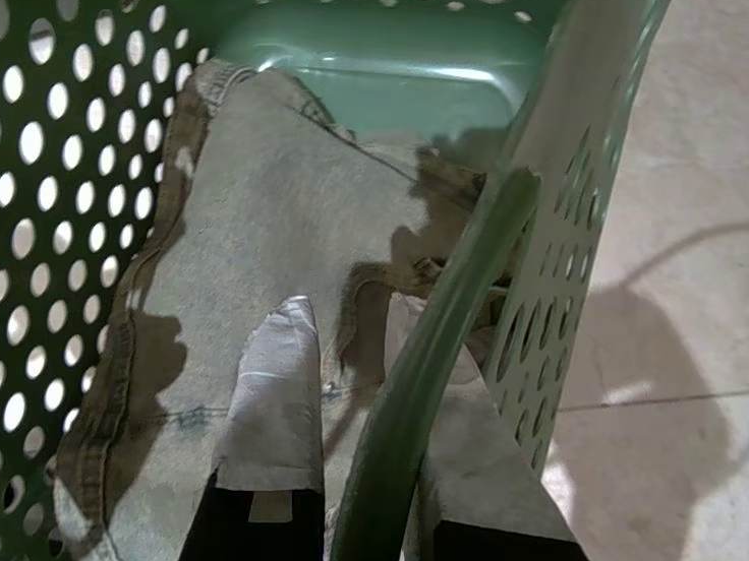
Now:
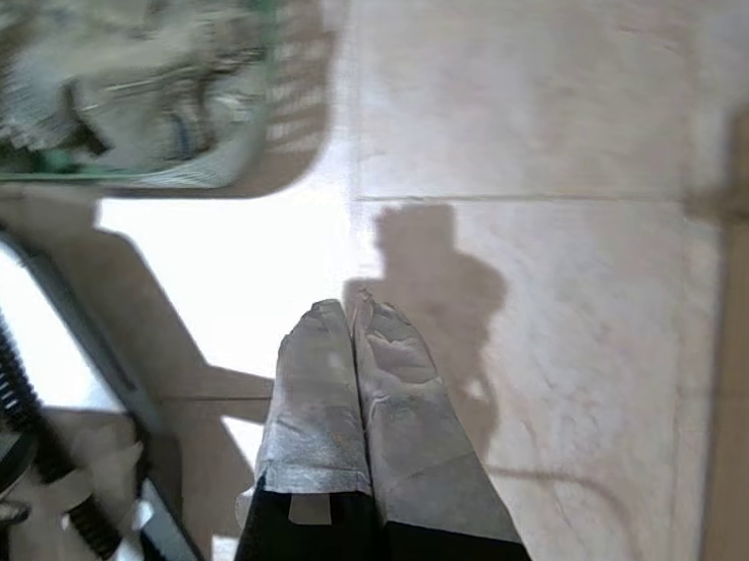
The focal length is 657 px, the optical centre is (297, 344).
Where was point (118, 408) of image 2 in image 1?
out of view
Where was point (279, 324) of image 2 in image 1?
hidden
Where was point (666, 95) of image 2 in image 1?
out of view
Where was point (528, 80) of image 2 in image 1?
[725, 264]
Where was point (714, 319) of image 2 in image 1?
out of view
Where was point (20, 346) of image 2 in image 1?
out of view
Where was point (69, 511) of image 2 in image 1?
out of view
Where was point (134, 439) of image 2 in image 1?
out of view
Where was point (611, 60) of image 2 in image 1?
out of view
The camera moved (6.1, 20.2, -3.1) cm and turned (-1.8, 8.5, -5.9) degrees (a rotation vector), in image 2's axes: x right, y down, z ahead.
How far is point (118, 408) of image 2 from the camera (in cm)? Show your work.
Same point in image 1: out of view, so can't triangulate
Depth: about 43.1 cm
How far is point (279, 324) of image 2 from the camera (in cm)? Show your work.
Same point in image 1: hidden, so can't triangulate
Depth: about 66.5 cm
